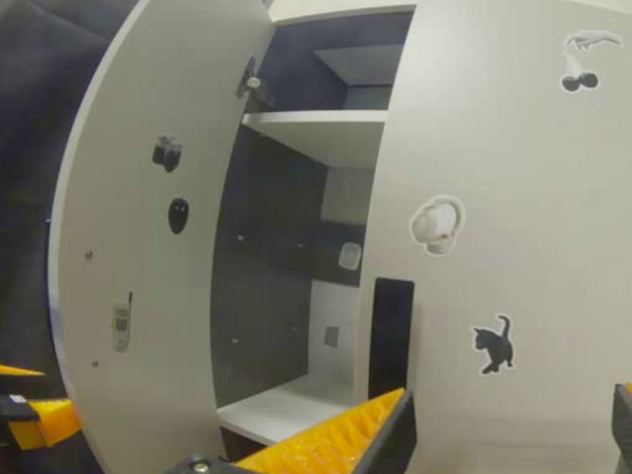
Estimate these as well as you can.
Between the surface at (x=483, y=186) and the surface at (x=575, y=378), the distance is 0.21 m.
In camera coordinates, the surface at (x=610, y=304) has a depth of 0.26 m.
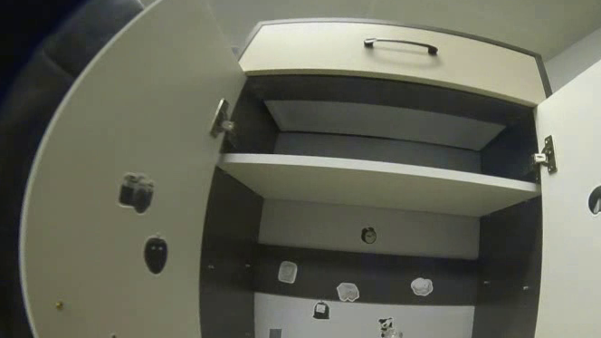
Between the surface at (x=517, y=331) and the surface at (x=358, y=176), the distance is 0.36 m.
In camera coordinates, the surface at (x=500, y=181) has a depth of 0.33 m.
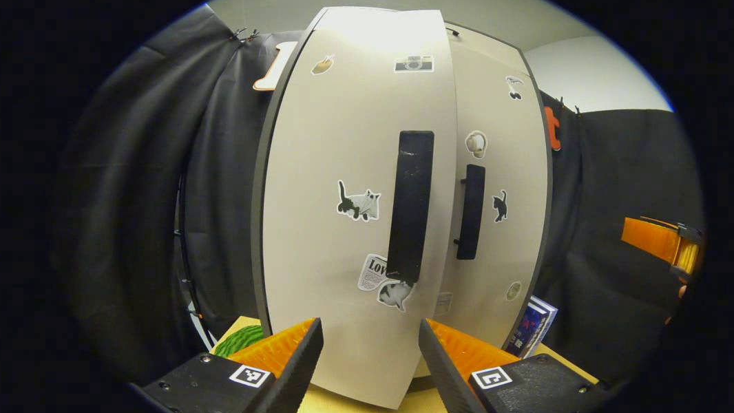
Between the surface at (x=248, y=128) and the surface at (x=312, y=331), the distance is 0.72 m.
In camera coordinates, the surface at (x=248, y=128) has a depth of 0.60 m.
